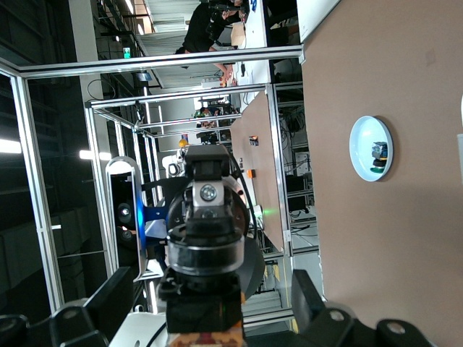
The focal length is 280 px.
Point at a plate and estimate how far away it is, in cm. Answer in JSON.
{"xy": [370, 130], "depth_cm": 77.2}
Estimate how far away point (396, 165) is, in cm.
70.3
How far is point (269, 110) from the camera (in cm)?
188.2
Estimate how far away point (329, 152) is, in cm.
106.8
